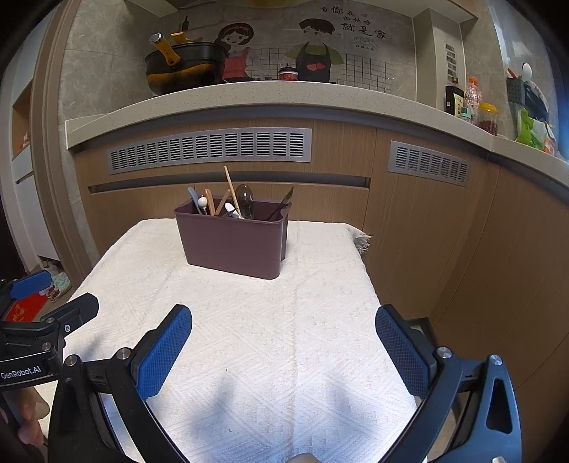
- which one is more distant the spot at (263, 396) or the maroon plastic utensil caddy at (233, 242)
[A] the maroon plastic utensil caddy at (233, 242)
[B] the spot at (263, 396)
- A
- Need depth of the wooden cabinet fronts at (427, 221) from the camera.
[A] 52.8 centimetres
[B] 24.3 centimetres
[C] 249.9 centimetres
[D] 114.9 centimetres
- A
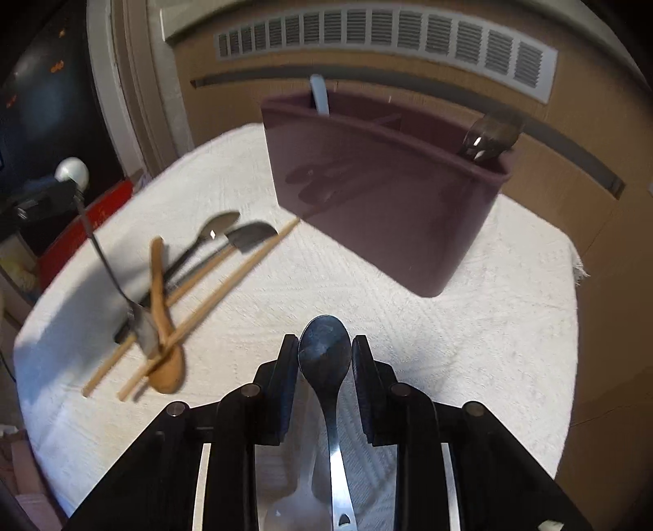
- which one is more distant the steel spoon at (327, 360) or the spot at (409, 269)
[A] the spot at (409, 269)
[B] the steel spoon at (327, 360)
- A
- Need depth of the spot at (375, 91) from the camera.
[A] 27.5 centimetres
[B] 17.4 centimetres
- A
